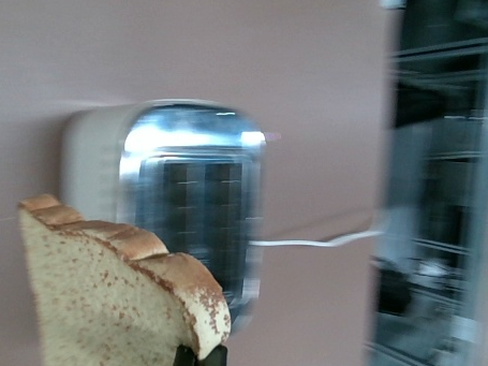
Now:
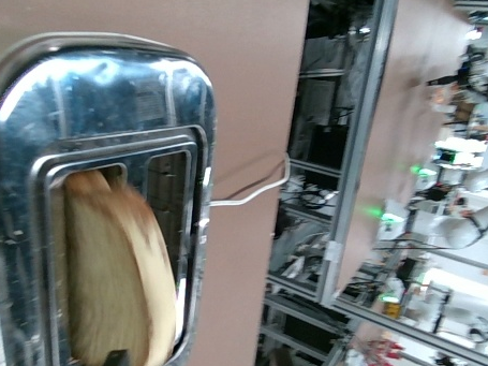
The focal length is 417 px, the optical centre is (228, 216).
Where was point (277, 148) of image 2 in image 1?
[366, 205]
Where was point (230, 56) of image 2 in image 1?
[312, 128]
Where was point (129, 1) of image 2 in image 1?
[229, 94]
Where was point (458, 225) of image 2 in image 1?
out of view
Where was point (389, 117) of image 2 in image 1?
out of view
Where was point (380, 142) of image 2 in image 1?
out of view
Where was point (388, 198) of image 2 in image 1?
out of view
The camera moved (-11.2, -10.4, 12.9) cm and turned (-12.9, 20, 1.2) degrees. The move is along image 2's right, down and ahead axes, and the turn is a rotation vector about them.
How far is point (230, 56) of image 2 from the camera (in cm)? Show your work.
In image 1: (312, 128)
Lens distortion: small
With the camera's turn undone = (312, 128) rotated by (12.9, -20, -1.2) degrees = (162, 23)
Disparity in x = 162 - 230 = -68 px
Pixels from centre = 162 - 228 = -66 px
Depth = (focal length * move right - pixels from centre * move ahead) / disparity = (417 * (-11.2) - (-66) * 12.9) / (-68) = (-4670.4 - (-851.4)) / (-68) = -3819 / (-68) = 56.2 cm
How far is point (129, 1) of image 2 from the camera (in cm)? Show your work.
In image 1: (229, 94)
Lens distortion: small
With the camera's turn undone = (229, 94) rotated by (12.9, -20, -1.2) degrees = (64, -29)
Disparity in x = 64 - 129 = -65 px
Pixels from centre = 64 - 228 = -164 px
Depth = (focal length * move right - pixels from centre * move ahead) / disparity = (417 * (-11.2) - (-164) * 12.9) / (-65) = (-4670.4 - (-2115.6)) / (-65) = -2554.8 / (-65) = 39.3 cm
